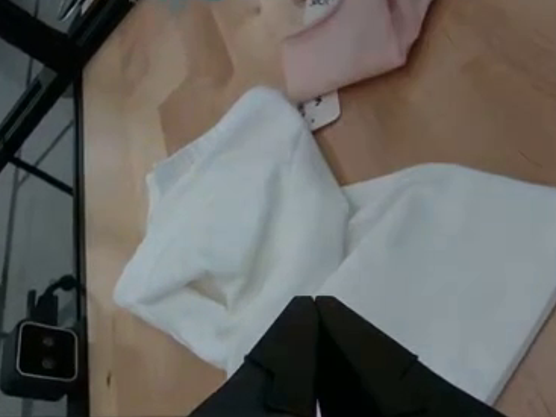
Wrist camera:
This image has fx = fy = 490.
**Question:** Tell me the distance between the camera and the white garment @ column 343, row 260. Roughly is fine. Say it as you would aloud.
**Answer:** Two hundred thirty-seven millimetres.

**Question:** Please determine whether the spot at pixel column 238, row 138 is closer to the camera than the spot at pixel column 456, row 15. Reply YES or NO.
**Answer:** NO.

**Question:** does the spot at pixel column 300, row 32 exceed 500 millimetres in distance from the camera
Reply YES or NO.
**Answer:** NO.

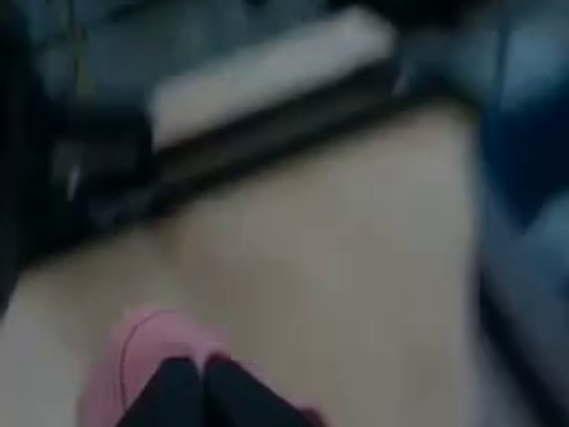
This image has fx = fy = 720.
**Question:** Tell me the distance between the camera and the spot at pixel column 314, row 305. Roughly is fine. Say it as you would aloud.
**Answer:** Five hundred forty-three millimetres.

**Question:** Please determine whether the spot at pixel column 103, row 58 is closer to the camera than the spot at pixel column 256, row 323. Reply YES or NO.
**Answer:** NO.

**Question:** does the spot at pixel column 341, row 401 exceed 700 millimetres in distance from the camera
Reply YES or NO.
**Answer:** NO.

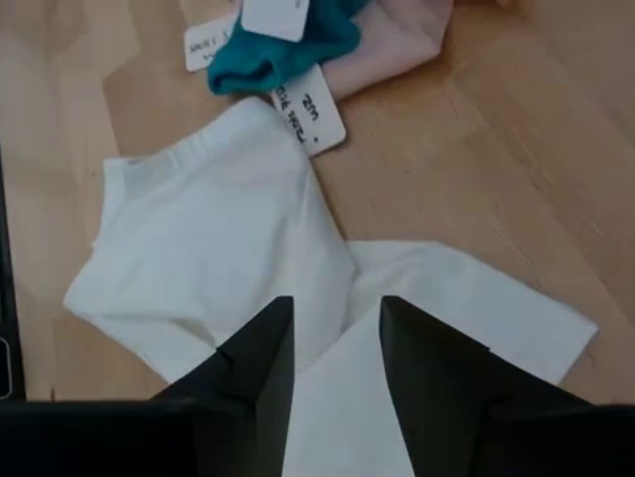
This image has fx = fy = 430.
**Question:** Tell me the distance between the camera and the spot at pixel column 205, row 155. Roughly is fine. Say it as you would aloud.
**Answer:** Two hundred fifty millimetres.

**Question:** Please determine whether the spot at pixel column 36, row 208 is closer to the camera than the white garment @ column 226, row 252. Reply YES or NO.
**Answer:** NO.

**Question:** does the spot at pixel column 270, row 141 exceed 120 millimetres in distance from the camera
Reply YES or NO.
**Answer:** YES.

